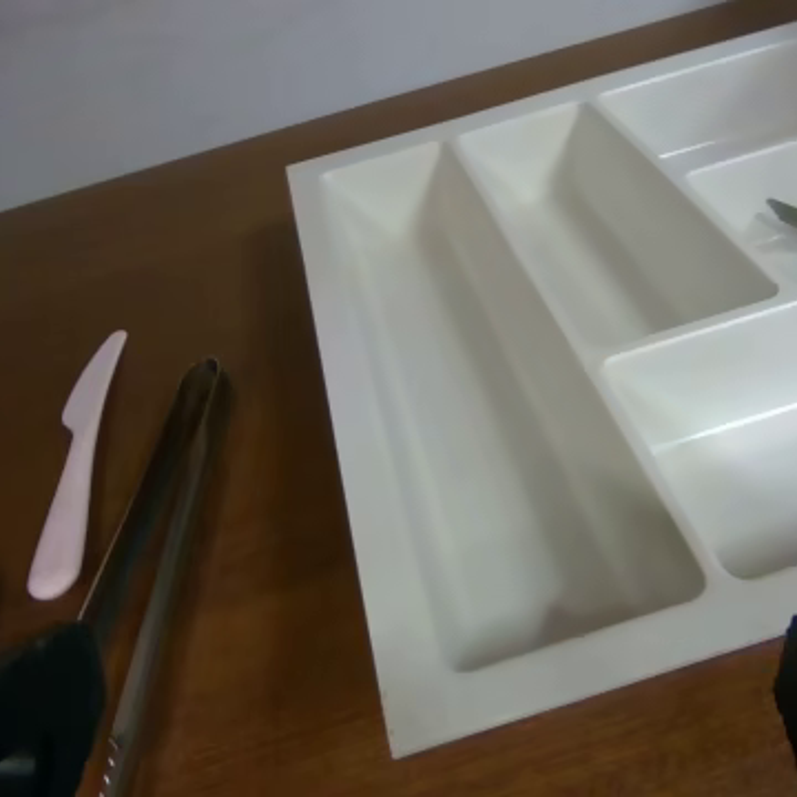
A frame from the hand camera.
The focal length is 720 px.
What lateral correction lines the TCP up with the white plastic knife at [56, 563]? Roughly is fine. 16 centimeters left
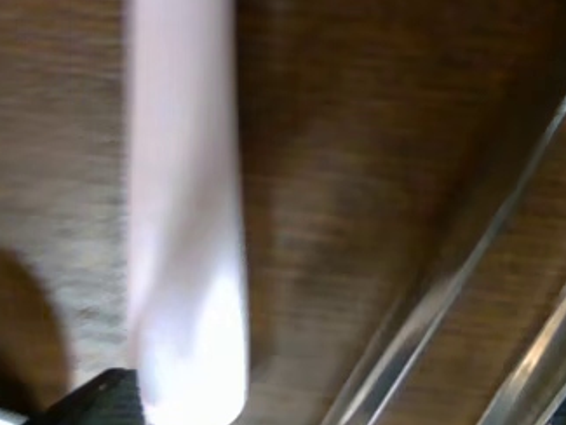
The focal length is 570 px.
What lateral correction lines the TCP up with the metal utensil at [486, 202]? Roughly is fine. 2 centimeters right
